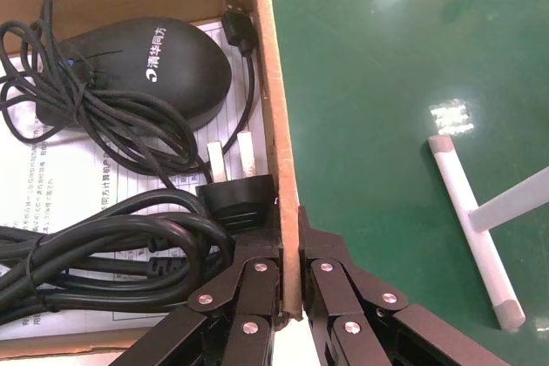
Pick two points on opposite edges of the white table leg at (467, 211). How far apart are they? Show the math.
Real size ~ 59.4 cm
Edges: (436, 135), (516, 329)
Size in the image = sqrt((516 - 436)**2 + (329 - 135)**2) = 210 px
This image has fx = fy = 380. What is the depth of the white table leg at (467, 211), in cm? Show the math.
Distance = focal length * real size / size in the image = 380 * 59.4 / 210 = 107.5 cm
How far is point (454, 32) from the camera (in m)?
1.324
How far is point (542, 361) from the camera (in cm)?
102.6
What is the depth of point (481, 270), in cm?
106.9
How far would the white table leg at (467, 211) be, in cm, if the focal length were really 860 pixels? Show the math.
Distance = focal length * real size / size in the image = 860 * 59.4 / 210 = 243.3 cm
